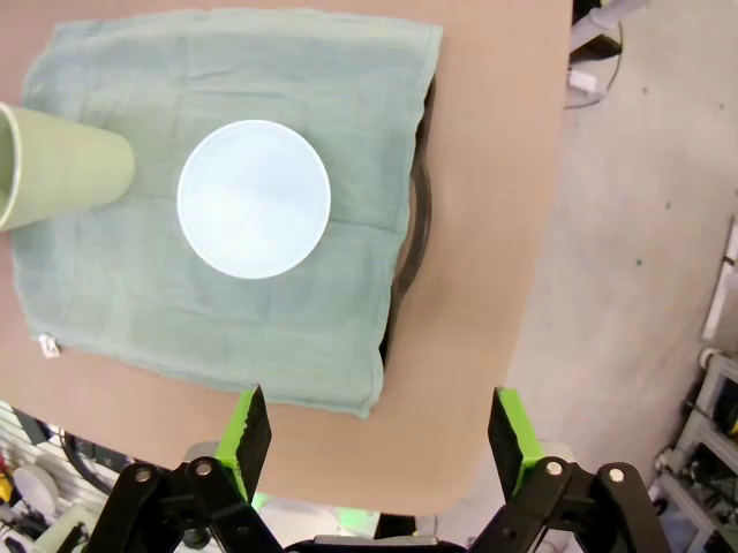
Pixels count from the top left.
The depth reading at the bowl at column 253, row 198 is 29 centimetres.
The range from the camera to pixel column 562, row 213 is 123 centimetres.
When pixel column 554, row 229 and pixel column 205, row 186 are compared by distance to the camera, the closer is pixel column 205, row 186.
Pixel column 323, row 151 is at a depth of 32 centimetres.
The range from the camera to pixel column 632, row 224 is 123 centimetres.
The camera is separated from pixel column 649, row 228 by 123 centimetres.
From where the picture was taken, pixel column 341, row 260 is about 34 centimetres away.
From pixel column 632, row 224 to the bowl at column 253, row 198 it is 136 centimetres.
